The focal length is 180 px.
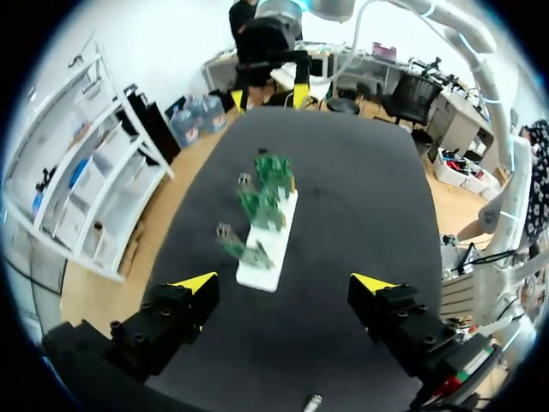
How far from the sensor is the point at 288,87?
4.472 feet

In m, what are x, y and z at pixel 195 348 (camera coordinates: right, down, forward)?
(-0.176, 0.277, 0.250)

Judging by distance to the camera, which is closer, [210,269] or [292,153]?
[210,269]

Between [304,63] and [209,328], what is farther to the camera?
[209,328]

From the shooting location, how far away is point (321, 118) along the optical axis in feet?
1.922

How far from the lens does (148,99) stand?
133.1 centimetres

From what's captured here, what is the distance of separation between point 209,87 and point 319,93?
6.256 feet

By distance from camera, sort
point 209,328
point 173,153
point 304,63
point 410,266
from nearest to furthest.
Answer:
point 304,63
point 209,328
point 410,266
point 173,153

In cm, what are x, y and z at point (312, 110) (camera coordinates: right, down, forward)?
(11.6, -38.8, 62.2)

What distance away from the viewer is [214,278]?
9.7cm

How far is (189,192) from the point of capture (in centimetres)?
45.2

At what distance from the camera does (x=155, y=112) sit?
124.1 cm

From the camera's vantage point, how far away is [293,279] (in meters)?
0.323

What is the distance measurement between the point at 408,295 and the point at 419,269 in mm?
348

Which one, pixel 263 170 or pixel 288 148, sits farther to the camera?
pixel 288 148

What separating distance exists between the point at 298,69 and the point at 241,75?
0.100 meters

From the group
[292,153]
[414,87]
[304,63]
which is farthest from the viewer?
[414,87]

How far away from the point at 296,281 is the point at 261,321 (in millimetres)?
101

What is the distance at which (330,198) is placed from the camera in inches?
16.07

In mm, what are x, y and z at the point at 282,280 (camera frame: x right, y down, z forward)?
(-1, 133, 323)

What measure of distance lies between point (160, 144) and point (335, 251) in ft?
6.294

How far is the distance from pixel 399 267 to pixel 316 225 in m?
0.206

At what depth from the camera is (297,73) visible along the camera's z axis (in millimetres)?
220
